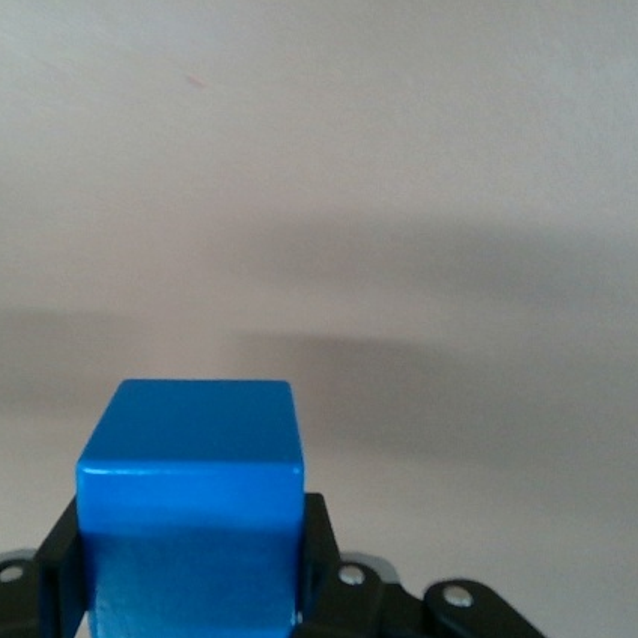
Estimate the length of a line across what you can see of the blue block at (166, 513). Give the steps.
Physical size ≈ 4.9 cm
Edges: (78, 513), (303, 513)
Size in pixels = 303 - 78 = 225 px
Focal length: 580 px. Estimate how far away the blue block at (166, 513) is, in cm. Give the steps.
Depth = focal length × physical size / size in pixels = 580 × 4.9 / 225 = 12.6 cm
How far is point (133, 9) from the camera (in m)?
0.24
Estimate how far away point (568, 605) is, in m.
0.33
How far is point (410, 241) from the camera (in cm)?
26.6
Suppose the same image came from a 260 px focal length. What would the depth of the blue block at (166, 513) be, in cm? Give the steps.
Depth = focal length × physical size / size in pixels = 260 × 4.9 / 225 = 5.7 cm
